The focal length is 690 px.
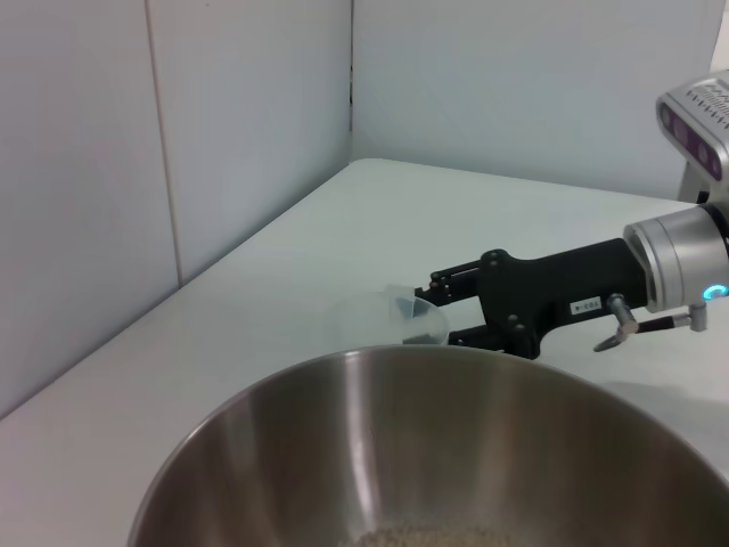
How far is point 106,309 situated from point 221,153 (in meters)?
0.179

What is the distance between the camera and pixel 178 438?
42.0 centimetres

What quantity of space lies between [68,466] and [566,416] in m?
0.275

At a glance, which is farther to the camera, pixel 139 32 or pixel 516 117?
pixel 516 117

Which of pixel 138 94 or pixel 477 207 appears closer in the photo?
pixel 138 94

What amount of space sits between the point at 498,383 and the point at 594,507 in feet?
0.232

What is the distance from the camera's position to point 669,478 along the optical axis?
0.297 metres

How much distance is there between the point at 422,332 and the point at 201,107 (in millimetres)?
256

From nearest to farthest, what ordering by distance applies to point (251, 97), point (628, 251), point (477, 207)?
point (628, 251) < point (251, 97) < point (477, 207)

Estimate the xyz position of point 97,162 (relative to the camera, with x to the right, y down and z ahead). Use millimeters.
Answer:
(-174, -77, 468)

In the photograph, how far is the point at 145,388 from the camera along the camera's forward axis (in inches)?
18.18

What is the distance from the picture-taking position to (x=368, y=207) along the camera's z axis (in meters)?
0.734

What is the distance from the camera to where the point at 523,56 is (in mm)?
775

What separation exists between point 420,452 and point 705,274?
184mm

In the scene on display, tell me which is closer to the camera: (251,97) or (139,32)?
(139,32)

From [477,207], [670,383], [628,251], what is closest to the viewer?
[628,251]

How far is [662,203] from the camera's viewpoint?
2.453 ft

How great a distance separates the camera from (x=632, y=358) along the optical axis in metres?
0.497

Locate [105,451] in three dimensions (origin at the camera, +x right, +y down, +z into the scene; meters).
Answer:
(-0.147, 0.103, 0.409)

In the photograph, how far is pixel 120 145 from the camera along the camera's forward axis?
486mm

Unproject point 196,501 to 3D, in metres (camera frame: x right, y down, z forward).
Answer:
(-0.066, 0.093, 0.287)

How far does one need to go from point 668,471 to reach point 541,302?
130 mm

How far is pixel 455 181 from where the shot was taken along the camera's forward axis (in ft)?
2.641
